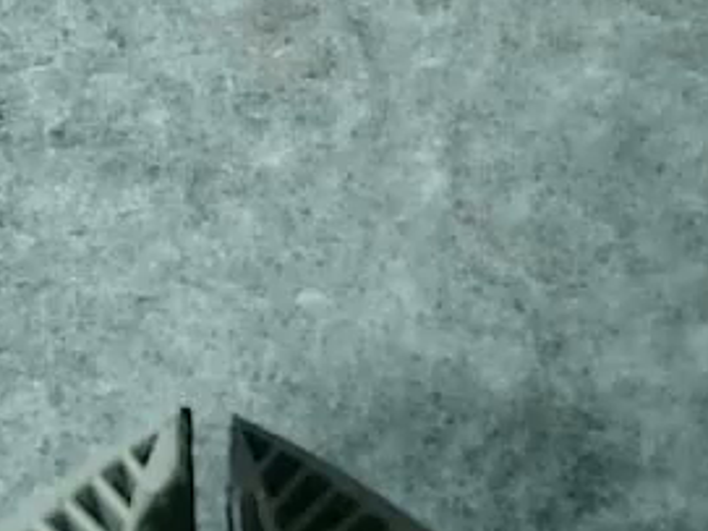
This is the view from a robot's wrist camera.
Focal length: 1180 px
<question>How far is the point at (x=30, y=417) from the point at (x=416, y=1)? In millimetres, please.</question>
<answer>79</answer>
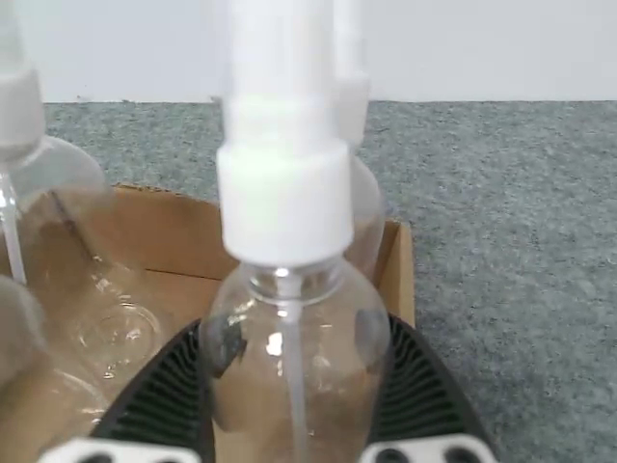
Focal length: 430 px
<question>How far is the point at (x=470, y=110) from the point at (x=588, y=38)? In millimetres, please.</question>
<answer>93</answer>
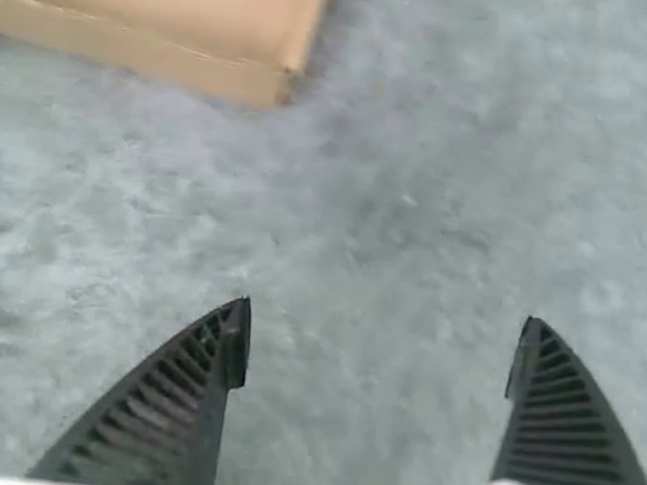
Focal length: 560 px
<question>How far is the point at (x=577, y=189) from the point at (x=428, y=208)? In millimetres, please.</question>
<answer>69</answer>
